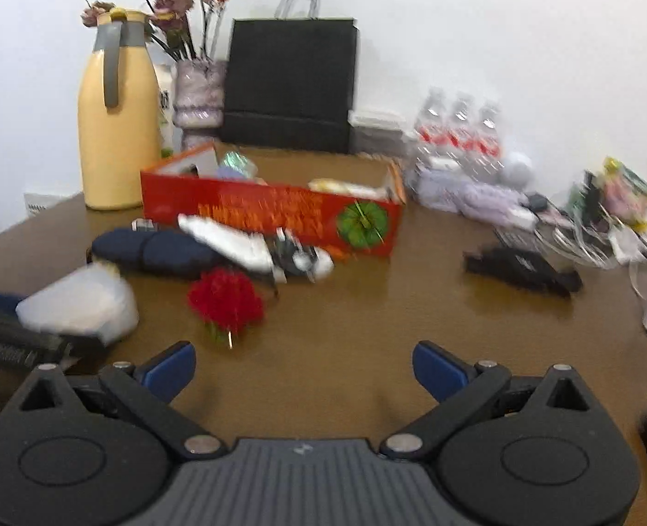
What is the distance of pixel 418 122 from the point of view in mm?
644

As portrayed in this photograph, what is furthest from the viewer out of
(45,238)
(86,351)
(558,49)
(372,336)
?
(558,49)

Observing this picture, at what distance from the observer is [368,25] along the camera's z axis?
0.58 meters

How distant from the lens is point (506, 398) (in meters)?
0.08

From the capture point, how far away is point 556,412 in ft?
0.19

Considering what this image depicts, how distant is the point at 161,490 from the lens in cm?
4.1

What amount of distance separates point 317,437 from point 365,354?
0.08 meters

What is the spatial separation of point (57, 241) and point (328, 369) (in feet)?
1.24

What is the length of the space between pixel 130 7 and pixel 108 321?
888 millimetres

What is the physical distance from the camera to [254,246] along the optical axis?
0.33m

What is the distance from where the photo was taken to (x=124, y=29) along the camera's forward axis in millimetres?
342

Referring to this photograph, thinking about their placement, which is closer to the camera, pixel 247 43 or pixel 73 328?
pixel 73 328

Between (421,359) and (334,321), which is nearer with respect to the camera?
(421,359)

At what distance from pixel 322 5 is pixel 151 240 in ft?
1.98

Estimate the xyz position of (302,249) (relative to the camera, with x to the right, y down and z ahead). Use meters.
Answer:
(-0.021, -0.013, 0.353)

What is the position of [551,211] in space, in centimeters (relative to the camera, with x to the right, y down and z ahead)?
(50.3, -11.2, 63.4)

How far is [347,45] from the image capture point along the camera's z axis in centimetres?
51.4

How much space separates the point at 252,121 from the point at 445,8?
46.8 centimetres

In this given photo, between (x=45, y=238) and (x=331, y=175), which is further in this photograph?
(x=331, y=175)

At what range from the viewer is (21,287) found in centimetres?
25.3

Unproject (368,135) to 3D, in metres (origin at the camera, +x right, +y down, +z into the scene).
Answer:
(0.081, -0.222, 0.572)

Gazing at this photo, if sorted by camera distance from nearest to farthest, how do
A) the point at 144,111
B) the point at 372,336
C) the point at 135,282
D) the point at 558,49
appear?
the point at 372,336 → the point at 135,282 → the point at 144,111 → the point at 558,49

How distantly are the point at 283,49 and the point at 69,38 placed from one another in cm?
76.3
